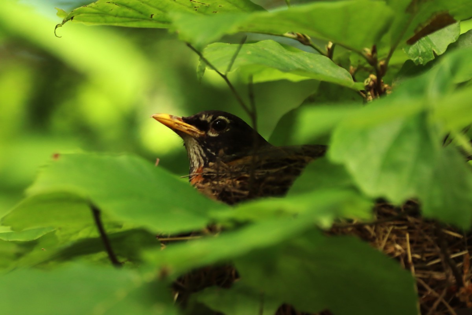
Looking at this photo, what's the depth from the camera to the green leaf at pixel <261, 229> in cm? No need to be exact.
34 centimeters
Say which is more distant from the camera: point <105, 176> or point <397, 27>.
point <397, 27>
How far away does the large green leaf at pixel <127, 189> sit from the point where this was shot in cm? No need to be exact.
40 centimeters
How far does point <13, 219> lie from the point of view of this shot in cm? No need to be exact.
45 centimeters
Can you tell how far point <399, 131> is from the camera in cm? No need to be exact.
39 centimeters
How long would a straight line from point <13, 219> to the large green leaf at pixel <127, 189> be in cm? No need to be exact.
10 centimeters
